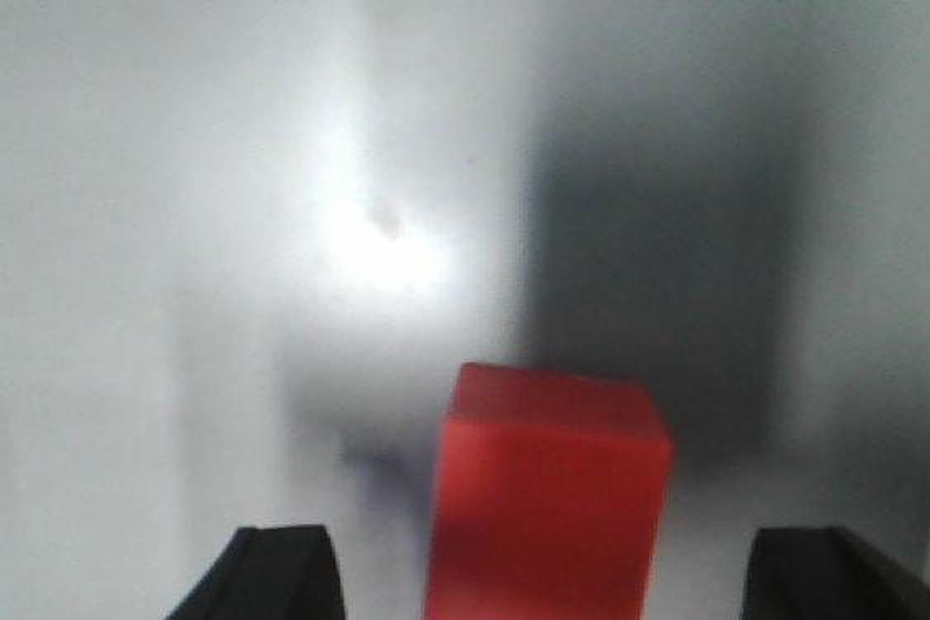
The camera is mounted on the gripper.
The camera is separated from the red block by 126 mm.
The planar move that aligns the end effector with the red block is 4 mm right and 11 mm up.
